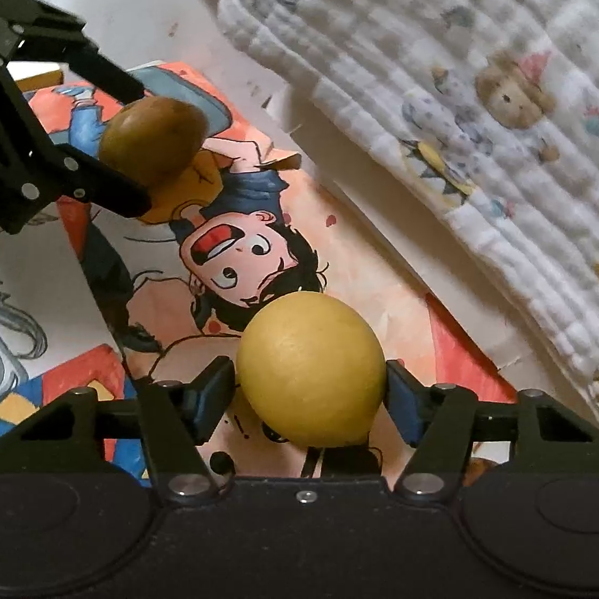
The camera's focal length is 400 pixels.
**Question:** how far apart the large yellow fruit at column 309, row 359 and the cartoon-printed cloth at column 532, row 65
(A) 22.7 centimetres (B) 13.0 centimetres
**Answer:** B

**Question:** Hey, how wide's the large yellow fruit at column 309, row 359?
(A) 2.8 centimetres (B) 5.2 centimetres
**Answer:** B

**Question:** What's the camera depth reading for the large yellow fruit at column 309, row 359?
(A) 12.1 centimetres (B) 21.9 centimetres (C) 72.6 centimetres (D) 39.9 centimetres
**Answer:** A

